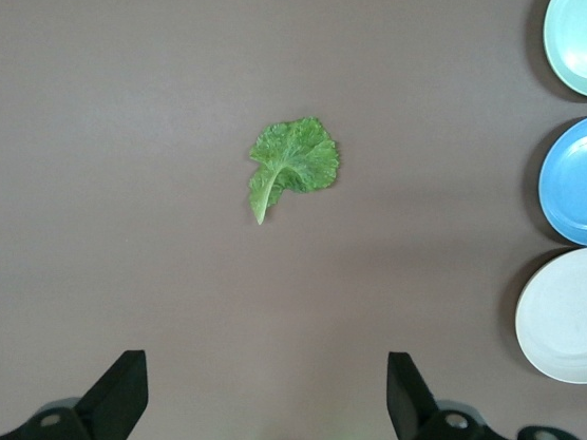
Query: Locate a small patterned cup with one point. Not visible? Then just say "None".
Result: None
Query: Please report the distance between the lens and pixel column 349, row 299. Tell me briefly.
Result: Pixel column 349, row 299 lies at roughly 66.1 cm from the camera.
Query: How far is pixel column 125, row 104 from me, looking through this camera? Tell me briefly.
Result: In camera coordinates, pixel column 125, row 104 has a depth of 61.5 cm.
